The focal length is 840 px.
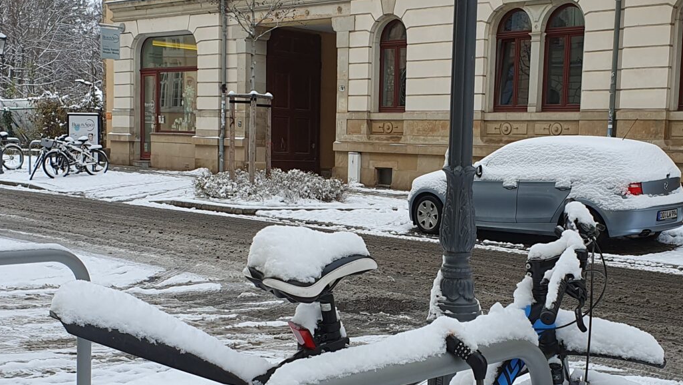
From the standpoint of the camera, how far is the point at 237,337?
22.1 ft

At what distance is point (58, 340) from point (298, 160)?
66.9ft

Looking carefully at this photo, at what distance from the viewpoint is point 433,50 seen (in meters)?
20.4

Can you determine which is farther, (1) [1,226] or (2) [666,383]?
(1) [1,226]

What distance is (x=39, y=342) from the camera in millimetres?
6546

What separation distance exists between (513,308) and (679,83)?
1572cm

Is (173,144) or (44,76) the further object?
(44,76)

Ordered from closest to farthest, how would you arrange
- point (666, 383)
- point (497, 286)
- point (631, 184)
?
point (666, 383) < point (497, 286) < point (631, 184)

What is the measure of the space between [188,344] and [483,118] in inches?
712

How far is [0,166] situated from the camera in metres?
24.5

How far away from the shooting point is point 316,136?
27.3 meters

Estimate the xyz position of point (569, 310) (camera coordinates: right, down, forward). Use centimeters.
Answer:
(76, 39, 275)

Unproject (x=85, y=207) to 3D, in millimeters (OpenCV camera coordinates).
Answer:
(-4891, 296, 16620)

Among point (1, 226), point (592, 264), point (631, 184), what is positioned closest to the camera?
point (592, 264)

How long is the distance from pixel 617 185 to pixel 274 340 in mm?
6442

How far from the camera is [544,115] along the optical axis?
18.4 m

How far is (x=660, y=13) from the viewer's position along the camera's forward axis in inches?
652

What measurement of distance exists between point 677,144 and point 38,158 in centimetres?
1683

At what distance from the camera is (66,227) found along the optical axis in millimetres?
13502

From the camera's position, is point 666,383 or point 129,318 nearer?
point 129,318

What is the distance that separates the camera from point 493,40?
771 inches

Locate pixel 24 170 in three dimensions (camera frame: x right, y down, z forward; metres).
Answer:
(-9.42, -0.63, 26.01)

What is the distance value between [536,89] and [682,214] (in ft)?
24.1
